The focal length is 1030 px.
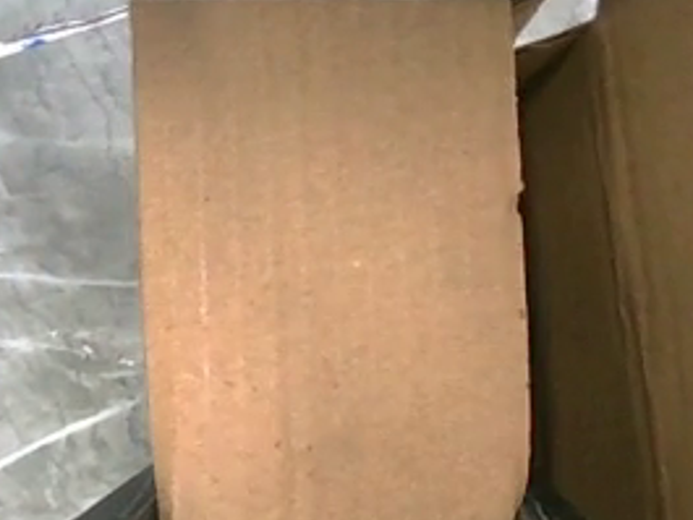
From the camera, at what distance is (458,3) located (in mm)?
129

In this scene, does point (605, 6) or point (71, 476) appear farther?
point (71, 476)

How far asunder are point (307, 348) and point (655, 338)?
44 mm

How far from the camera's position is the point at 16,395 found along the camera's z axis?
22.0cm

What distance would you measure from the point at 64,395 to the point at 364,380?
119 mm

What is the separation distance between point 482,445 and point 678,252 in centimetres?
3.3

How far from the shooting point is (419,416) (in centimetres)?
12.2

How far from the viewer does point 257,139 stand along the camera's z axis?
4.89 inches

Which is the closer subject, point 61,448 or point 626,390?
point 626,390

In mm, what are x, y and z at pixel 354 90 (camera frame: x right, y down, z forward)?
(1, -20, 126)

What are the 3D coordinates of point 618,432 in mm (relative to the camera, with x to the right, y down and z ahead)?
(36, 23, 132)

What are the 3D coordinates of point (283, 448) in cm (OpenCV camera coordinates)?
(-0.7, 2.2, 12.0)

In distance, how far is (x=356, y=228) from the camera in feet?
0.408

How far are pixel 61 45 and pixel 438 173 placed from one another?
0.129 m

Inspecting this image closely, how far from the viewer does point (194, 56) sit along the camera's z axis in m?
0.125

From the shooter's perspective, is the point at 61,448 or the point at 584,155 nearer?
the point at 584,155

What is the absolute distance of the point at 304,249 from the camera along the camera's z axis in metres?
0.123

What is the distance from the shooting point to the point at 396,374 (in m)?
0.122

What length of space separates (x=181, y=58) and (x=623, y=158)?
0.057m

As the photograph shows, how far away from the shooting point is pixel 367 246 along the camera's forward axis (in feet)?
0.407

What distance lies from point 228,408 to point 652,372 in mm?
53
